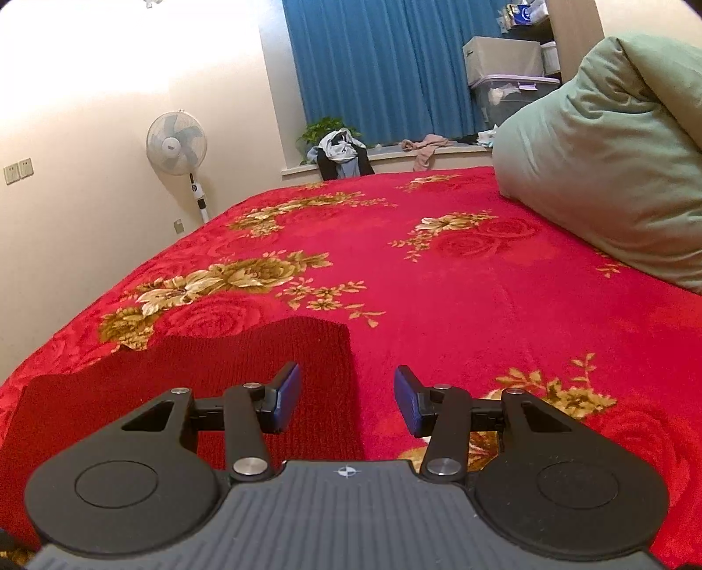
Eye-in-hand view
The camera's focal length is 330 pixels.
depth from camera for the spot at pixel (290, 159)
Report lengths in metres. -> About 2.06 m from the camera.
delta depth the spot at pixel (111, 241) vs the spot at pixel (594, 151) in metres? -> Estimated 1.08 m.
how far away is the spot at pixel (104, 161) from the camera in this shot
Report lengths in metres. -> I'd estimate 1.38 m.
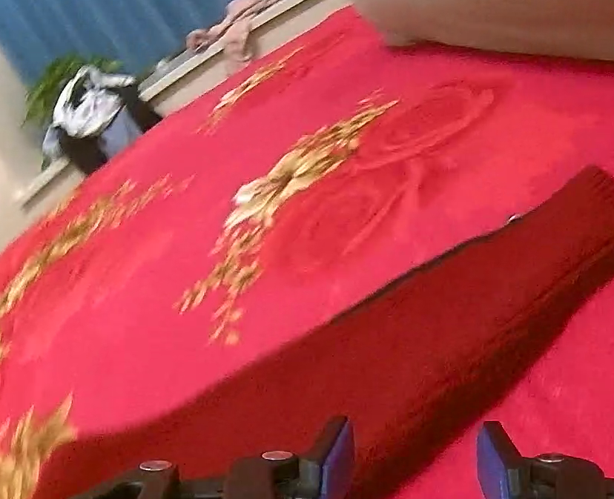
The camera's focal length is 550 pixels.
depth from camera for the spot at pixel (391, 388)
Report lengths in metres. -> About 0.23 m from the camera.
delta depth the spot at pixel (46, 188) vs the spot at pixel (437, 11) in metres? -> Estimated 1.25 m.
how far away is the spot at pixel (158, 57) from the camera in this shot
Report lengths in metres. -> I'd estimate 2.21 m.
